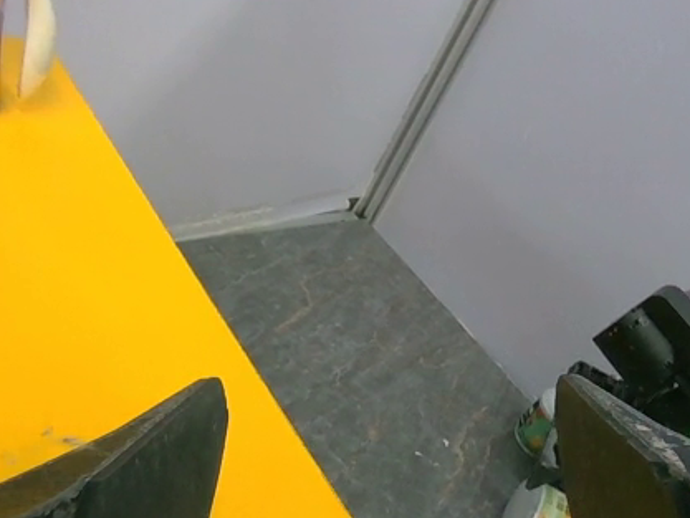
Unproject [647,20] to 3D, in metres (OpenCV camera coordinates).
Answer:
(0.351, -0.276, 0.738)

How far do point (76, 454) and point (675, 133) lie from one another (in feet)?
2.57

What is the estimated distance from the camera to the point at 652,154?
0.75m

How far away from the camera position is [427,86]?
949mm

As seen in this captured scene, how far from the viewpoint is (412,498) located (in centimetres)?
65.9

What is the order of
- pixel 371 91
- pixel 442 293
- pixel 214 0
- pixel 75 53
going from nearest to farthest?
1. pixel 75 53
2. pixel 214 0
3. pixel 371 91
4. pixel 442 293

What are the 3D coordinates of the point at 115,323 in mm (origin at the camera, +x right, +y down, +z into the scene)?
(-80, 23, 232)

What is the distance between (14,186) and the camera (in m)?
0.27

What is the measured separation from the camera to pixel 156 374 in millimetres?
222

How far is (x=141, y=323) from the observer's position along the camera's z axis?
0.778 ft

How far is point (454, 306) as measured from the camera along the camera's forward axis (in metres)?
0.99

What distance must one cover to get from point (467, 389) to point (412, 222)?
1.016 feet

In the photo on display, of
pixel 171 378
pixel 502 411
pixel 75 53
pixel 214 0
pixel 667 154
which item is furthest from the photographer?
pixel 502 411

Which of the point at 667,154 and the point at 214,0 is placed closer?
the point at 214,0

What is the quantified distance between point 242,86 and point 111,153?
0.45 metres

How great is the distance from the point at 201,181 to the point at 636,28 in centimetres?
54.5

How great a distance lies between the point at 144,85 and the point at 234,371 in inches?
19.41

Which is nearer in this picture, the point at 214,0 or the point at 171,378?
the point at 171,378

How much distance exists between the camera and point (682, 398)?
41.5 cm

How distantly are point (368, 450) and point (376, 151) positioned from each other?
48.9 centimetres

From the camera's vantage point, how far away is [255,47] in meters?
0.71

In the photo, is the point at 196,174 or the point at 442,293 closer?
the point at 196,174

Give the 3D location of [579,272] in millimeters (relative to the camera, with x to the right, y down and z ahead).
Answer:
(314, 18, 841)
